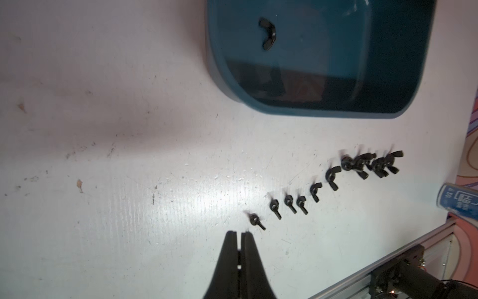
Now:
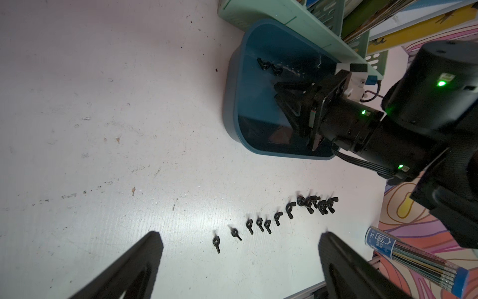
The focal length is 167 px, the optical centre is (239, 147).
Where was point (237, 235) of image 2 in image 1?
[258, 222]
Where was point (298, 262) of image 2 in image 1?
[348, 242]
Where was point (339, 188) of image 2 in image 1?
[401, 138]
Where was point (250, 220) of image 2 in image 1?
[275, 201]
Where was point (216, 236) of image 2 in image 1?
[228, 228]
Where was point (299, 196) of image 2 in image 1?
[344, 157]
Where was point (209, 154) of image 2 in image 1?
[193, 112]
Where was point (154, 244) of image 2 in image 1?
on the gripper
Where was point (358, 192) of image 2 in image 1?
[429, 140]
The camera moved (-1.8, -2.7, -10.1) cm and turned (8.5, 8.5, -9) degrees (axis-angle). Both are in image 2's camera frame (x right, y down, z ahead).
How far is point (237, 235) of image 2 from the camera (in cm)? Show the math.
Same point in image 1: (258, 222)
Lens distortion: small, but non-square pixels can throw off triangulation
Estimated depth ~ 29.3 cm
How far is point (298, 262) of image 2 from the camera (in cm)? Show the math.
Same point in image 1: (348, 242)
Lens distortion: small, but non-square pixels can throw off triangulation
Estimated depth ~ 39.3 cm
